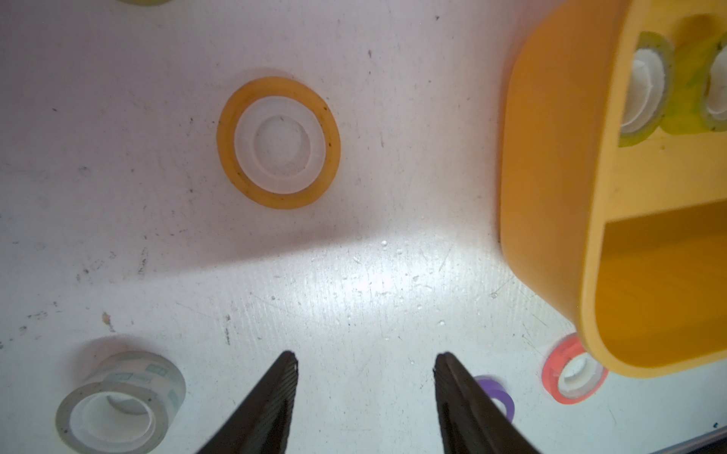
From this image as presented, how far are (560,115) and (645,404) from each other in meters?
0.288

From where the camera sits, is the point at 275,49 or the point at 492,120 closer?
the point at 275,49

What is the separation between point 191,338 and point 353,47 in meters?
0.162

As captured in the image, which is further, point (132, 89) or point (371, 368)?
point (371, 368)

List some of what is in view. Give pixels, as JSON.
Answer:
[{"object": "orange ring", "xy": [278, 142]}]

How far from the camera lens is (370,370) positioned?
0.164 metres

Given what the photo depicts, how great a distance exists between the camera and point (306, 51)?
0.114 m

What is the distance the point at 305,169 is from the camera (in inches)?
4.78

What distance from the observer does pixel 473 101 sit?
132mm

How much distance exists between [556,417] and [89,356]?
321 mm

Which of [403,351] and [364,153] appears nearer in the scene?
[364,153]

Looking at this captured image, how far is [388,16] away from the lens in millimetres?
116

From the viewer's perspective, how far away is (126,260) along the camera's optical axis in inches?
4.82

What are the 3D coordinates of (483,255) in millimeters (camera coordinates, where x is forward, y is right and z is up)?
(157, 74, -18)

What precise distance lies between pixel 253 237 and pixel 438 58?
124 mm

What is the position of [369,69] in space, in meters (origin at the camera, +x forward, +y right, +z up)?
(0.120, 0.003, 0.068)

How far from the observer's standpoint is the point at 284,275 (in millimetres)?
138

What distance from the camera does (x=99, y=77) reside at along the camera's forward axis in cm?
10.3
